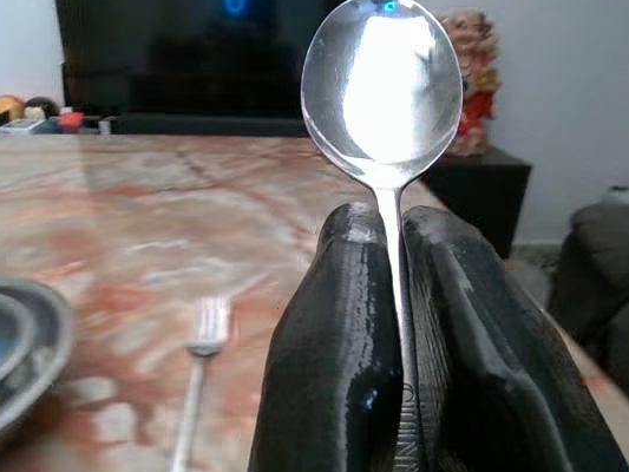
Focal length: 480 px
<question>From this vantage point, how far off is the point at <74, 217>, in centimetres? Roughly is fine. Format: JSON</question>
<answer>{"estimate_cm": 51}</answer>
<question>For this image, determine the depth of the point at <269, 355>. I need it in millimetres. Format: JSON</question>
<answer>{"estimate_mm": 65}</answer>
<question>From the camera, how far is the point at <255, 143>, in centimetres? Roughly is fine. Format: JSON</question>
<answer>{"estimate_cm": 90}</answer>
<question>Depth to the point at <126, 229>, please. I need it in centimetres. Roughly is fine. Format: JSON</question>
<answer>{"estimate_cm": 49}</answer>
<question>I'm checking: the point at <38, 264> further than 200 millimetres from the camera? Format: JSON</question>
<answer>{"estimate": true}</answer>
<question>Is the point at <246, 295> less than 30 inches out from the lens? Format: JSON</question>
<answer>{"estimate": true}</answer>
